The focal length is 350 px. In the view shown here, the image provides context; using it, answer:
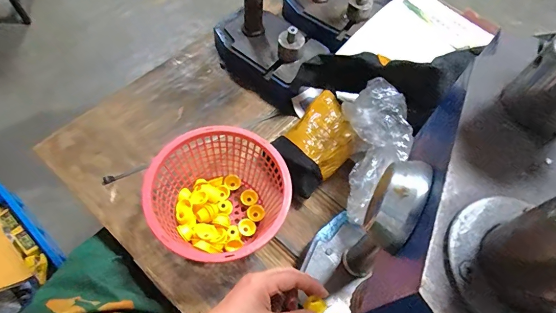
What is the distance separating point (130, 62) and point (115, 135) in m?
0.955

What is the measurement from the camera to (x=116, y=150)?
1.785 feet

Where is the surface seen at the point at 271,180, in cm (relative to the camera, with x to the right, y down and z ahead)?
(-0.9, 3.2, 47.7)

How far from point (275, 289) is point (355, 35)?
47.5 centimetres

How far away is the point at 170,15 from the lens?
4.823 ft

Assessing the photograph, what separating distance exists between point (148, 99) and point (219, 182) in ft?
0.656

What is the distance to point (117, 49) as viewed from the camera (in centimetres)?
136.0

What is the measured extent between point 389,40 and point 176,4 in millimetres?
1085

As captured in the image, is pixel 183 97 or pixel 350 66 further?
pixel 183 97

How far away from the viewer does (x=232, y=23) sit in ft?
2.080

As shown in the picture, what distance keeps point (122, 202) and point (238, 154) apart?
0.181 metres

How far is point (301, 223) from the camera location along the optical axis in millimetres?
519

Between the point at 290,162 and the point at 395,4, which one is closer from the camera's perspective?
the point at 290,162

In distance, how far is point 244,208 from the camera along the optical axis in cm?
51.7

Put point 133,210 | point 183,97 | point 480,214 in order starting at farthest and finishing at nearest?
point 183,97 > point 133,210 > point 480,214

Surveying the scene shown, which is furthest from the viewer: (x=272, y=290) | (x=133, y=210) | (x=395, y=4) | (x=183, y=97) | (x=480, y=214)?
(x=395, y=4)

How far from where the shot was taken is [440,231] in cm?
13.6

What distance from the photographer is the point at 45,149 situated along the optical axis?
538 millimetres

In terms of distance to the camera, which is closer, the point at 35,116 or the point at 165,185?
the point at 165,185

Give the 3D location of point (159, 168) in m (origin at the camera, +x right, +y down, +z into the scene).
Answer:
(-0.147, 0.014, 0.437)

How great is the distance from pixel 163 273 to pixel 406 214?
1.298 ft

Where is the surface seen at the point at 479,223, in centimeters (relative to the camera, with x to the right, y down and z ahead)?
(7.7, 2.6, 13.6)

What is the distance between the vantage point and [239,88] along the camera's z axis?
0.637 meters
